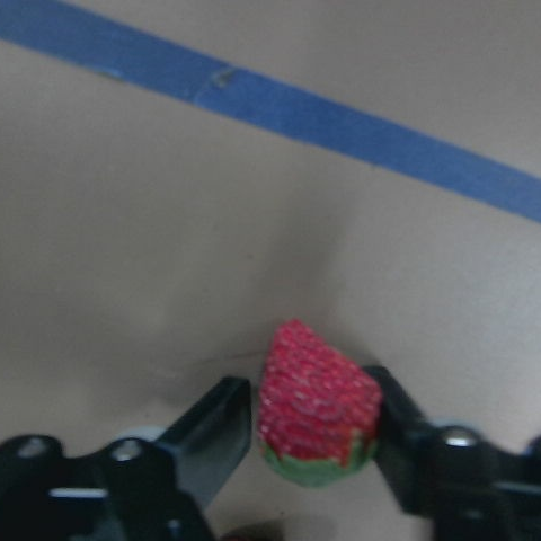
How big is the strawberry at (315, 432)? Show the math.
Actual size ≈ 3.2 cm
Endpoints: (308, 484), (327, 345)
Size in the image = √((327 - 308)² + (484 - 345)²) = 140 px
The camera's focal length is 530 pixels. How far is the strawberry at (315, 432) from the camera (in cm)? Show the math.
Depth = focal length × actual size / size in the image = 530 × 3.2 / 140 = 12.1 cm
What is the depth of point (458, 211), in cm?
12.7
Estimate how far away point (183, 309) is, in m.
0.128
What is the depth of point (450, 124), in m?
0.116
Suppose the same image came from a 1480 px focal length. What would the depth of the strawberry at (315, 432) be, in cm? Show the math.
Depth = focal length × actual size / size in the image = 1480 × 3.2 / 140 = 33.8 cm
